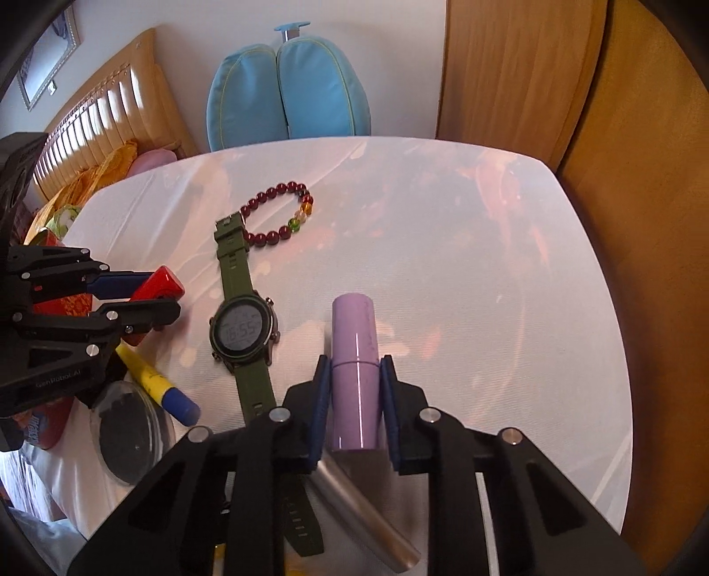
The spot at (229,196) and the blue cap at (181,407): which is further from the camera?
spot at (229,196)
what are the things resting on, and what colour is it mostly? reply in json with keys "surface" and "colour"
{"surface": "table", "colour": "whitish pink"}
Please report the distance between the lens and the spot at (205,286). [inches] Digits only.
7.3
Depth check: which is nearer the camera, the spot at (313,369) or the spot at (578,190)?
spot at (313,369)
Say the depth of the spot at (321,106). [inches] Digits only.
21.4
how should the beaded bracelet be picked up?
gently, without pulling on it
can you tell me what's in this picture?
a robot gripper holds a light purple tube over a pale table with a green-strapped watch, a beaded bracelet and other small items, while another gripper on the left holds something red.
